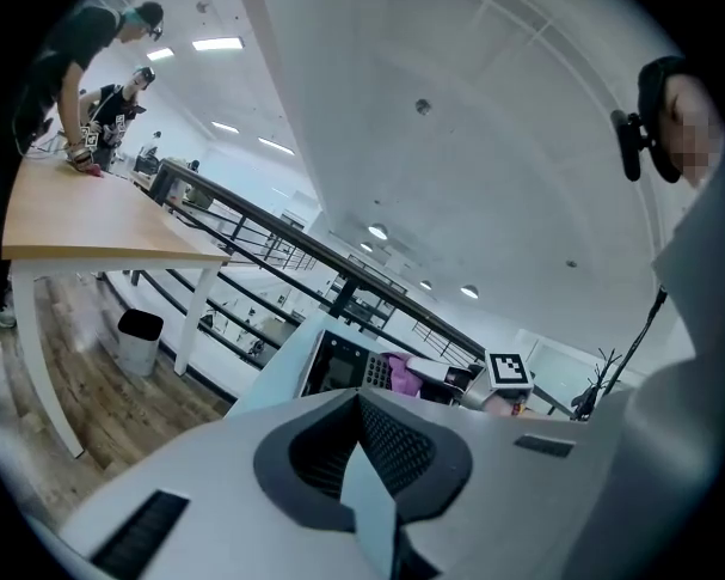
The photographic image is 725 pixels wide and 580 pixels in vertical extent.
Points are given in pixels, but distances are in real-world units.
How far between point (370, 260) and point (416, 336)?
3.42 metres

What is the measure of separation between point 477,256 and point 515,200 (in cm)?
181.9

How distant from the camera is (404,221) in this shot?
4.73 meters

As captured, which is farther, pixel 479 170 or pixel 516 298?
pixel 516 298

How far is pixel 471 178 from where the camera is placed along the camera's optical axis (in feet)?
8.29

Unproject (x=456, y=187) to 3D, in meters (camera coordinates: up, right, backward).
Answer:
(1.882, 1.715, -2.858)

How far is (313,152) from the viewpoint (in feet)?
7.49

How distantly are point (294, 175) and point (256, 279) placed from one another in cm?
361.6

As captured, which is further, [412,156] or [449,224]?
[449,224]

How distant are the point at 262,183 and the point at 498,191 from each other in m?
5.86

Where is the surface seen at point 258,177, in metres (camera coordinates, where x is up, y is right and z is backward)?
(3.399, -3.088, -4.509)

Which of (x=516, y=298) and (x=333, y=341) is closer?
(x=333, y=341)

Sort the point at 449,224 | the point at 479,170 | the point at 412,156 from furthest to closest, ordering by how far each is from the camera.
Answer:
1. the point at 449,224
2. the point at 412,156
3. the point at 479,170

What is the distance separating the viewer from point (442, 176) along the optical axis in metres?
2.84

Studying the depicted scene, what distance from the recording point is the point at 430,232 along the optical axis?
14.548ft

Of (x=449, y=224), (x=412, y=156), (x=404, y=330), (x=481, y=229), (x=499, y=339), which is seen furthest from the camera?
(x=404, y=330)

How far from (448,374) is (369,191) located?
485.5cm

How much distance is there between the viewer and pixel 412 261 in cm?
638.8

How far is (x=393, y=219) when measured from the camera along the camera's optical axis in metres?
4.90

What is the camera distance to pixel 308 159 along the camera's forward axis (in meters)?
2.40

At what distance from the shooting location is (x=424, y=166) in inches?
113.14

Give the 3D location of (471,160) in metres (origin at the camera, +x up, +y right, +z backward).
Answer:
(2.027, 1.694, -2.258)

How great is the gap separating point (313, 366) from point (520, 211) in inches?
145.60
